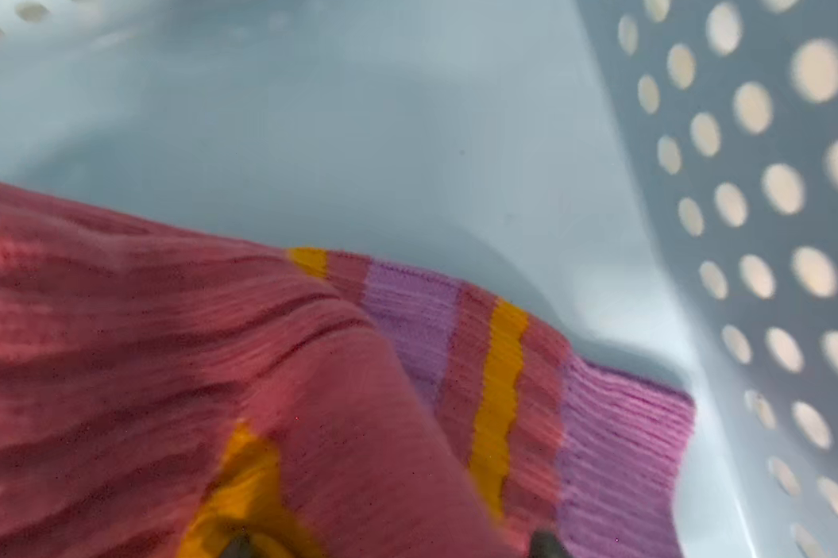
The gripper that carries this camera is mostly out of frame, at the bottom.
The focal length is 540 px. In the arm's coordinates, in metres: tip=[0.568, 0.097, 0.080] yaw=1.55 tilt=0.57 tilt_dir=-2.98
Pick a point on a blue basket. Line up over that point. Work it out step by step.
Blue basket: pixel (537, 39)
Spot straight below the gripper: (378, 554)
Gap right in the picture ≈ 0.040 m
Gap up in the picture ≈ 0.114 m
Picture right, in the arm's axes = (cos(yaw), sin(yaw)) = (cos(1.55), sin(1.55)) = (0.021, 1.000)
Picture up, in the arm's axes = (-sin(yaw), cos(yaw)) = (-1.000, 0.021)
Move = gap right × picture right + gap up × picture up = 0.040 × (0.021, 1.000) + 0.114 × (-1.000, 0.021) = (-0.113, 0.042) m
Target = tip + move = (0.568, 0.097) + (-0.113, 0.042) = (0.455, 0.139) m
Distance to move = √((-0.113)² + 0.042²) = 0.121 m
Lined up already (within 0.02 m)? 0.121 ≥ 0.02, so no
